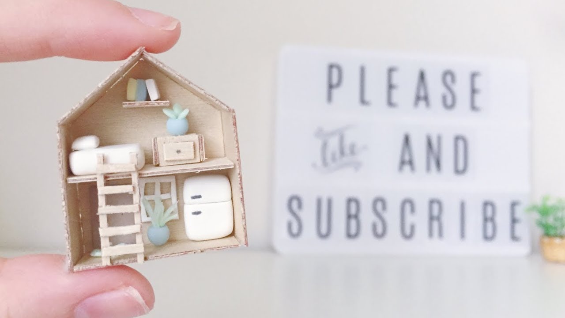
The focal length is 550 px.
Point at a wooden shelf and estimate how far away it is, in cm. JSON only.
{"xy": [163, 170], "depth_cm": 12.1}
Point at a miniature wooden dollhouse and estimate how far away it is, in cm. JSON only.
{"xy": [133, 180], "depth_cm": 12.0}
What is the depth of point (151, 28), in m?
0.124
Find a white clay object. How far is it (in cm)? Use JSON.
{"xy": [110, 156], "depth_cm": 12.0}
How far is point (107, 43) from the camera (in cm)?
12.3
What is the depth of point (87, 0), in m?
0.122
